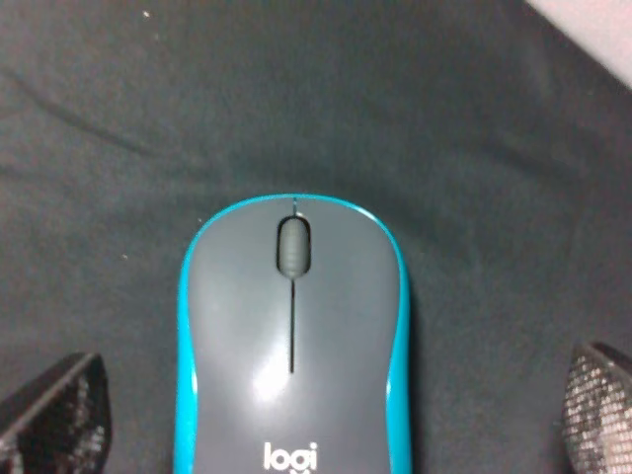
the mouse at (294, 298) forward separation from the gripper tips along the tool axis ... 0.023m
